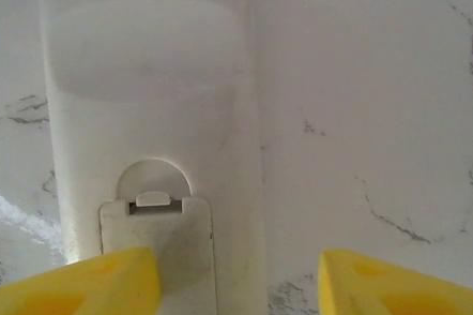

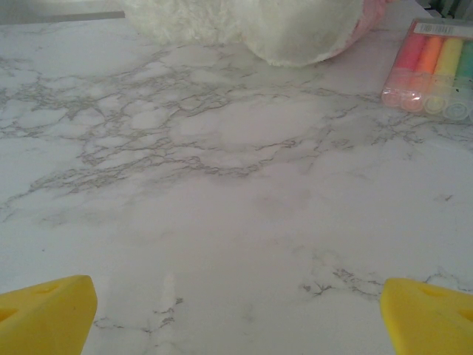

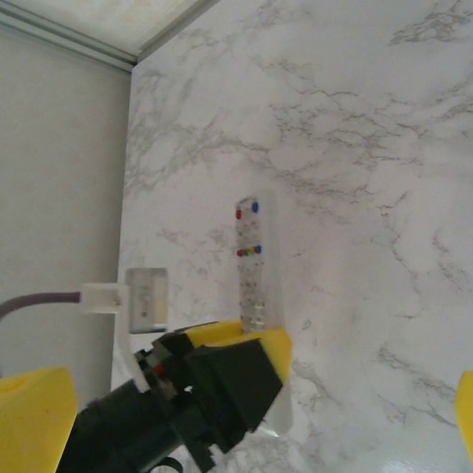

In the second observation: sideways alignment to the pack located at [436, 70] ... right 16.0 cm
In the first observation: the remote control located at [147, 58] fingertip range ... 5.0 cm
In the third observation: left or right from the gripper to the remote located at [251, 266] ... left
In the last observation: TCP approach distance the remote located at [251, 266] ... 19.7 cm
